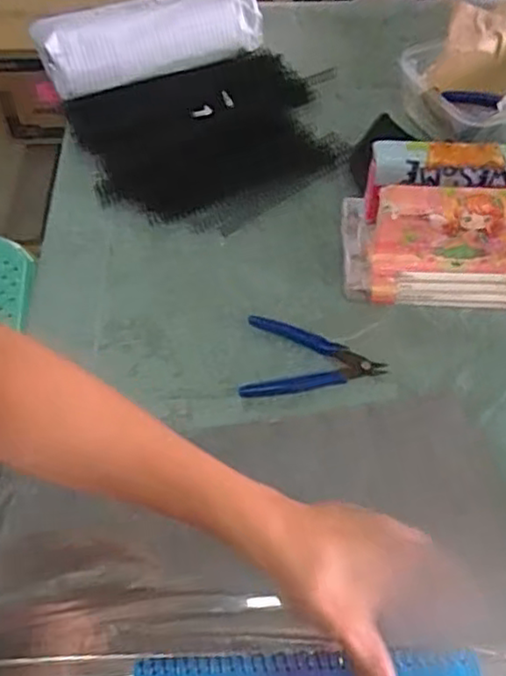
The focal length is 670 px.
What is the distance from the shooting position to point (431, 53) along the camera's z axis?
809 mm

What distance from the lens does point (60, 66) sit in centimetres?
81.2

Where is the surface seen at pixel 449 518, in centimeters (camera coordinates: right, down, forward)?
(15.0, 13.8, 51.9)

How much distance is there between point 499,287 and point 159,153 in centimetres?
41.9

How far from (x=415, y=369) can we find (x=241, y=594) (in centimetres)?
24.3

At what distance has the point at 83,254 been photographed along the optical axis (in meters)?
0.688

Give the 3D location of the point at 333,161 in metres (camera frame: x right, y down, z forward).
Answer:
(0.093, -0.205, 0.773)

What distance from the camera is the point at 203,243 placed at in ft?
2.293

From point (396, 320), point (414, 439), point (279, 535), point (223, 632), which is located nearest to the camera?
point (279, 535)

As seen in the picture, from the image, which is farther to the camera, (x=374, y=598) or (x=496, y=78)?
(x=496, y=78)

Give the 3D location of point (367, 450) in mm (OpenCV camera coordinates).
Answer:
(93, 91, 550)

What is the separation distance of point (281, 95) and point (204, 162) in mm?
175

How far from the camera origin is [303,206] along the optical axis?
736mm

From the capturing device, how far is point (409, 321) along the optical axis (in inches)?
24.53

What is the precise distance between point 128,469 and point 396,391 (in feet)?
0.934

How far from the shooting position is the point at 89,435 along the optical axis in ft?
1.205

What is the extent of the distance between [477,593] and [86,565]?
0.908 ft

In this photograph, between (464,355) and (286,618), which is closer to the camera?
(286,618)

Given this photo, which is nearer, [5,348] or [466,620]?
[5,348]

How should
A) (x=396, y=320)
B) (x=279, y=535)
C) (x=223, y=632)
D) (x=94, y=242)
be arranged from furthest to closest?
(x=94, y=242), (x=396, y=320), (x=223, y=632), (x=279, y=535)

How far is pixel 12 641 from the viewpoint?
458mm

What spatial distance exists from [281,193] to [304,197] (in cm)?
2.7

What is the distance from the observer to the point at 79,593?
47.9 centimetres
